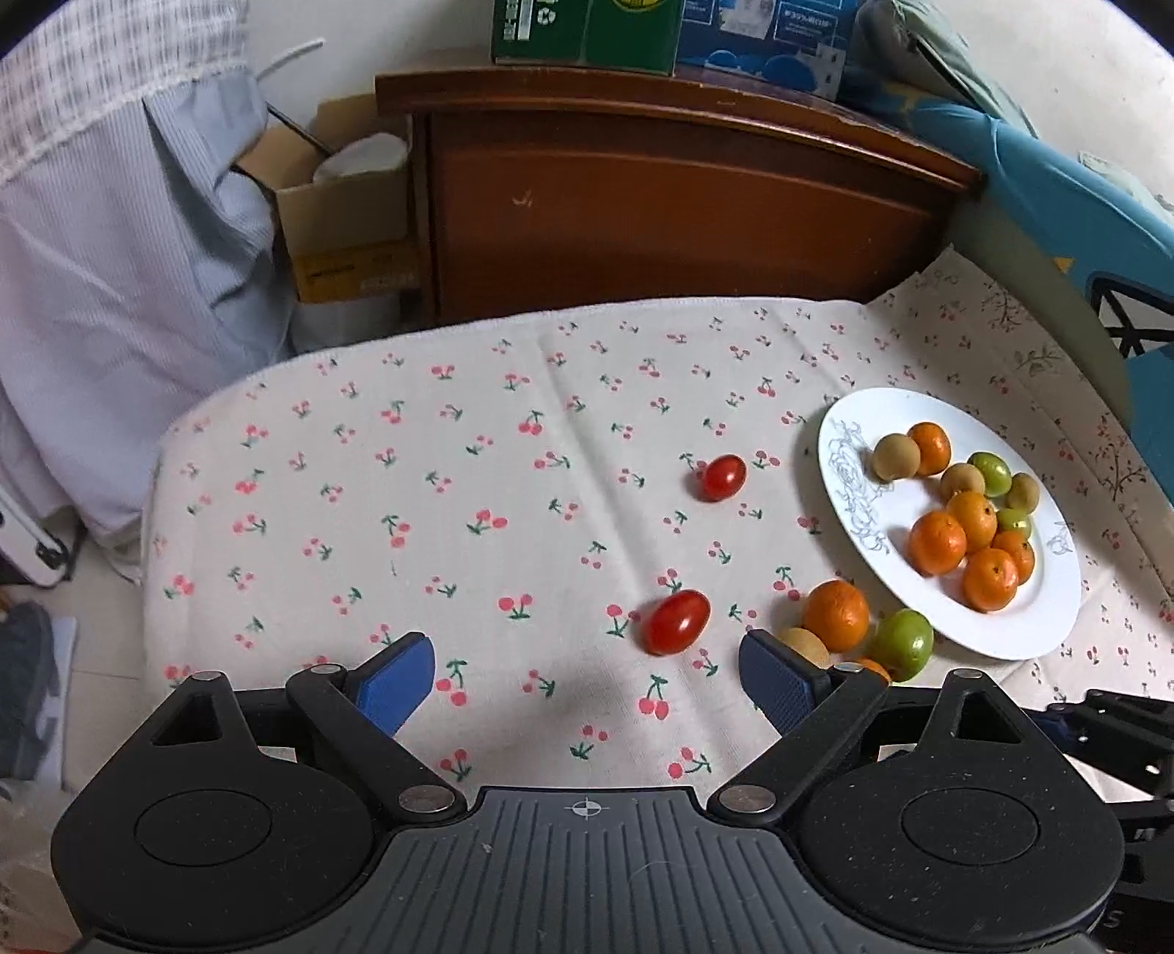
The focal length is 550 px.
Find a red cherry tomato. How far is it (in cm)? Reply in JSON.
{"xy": [679, 621], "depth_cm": 20.8}
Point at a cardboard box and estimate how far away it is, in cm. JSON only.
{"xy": [348, 230], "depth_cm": 42.9}
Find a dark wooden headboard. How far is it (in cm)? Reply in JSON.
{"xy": [564, 187], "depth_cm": 33.1}
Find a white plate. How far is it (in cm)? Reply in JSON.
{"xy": [878, 514], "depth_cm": 26.8}
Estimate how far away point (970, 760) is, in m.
0.054
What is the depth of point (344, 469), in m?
0.256
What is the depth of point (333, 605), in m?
0.211
